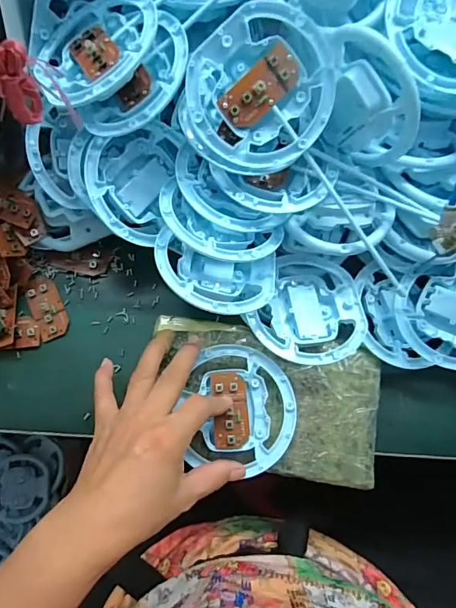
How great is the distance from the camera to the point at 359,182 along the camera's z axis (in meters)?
0.376

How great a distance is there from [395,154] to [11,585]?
15.80 inches

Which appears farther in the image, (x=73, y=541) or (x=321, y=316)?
(x=321, y=316)

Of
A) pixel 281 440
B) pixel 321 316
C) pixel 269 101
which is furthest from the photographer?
pixel 321 316

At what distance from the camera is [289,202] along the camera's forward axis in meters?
0.346

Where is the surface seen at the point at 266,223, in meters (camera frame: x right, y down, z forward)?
(0.031, -0.065, 0.358)

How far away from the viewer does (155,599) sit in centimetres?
35.0

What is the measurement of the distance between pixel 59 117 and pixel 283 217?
0.205 metres

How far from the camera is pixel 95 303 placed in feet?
1.349

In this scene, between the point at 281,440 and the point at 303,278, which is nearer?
the point at 281,440

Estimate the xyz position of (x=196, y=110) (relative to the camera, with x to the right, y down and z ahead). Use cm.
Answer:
(-2.4, -13.9, 31.7)

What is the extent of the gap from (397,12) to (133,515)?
396 mm

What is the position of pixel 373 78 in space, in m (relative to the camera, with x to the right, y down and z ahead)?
(0.100, -0.156, 0.313)

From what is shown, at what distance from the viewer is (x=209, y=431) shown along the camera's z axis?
352 mm

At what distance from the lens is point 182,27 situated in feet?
1.078

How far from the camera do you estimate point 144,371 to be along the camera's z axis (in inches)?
12.90

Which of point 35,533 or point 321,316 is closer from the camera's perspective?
point 35,533

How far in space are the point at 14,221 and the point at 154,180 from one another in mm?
132

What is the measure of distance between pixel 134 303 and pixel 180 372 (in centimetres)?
11.6

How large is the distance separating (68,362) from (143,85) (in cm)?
24.2

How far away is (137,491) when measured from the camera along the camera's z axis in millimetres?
272

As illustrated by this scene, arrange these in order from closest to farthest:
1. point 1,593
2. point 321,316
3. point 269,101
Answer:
point 1,593 < point 269,101 < point 321,316

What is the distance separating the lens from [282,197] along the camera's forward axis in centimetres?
34.8
